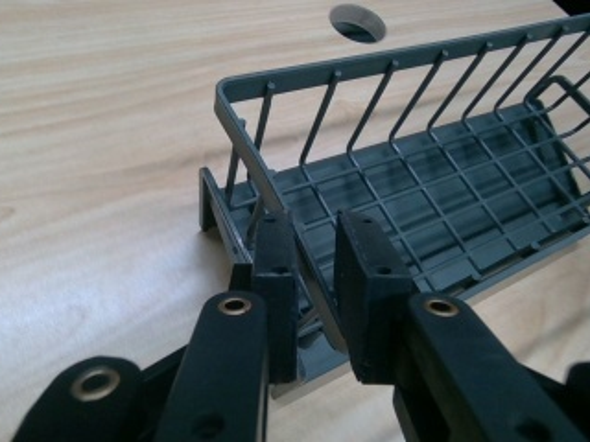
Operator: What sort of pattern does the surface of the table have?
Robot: Light wood grain
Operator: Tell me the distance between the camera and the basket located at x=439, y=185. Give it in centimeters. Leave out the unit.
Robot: 23.7
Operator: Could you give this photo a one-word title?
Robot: Grasping
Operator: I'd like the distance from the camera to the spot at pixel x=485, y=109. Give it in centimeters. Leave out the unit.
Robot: 32.1
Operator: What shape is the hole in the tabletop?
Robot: Round
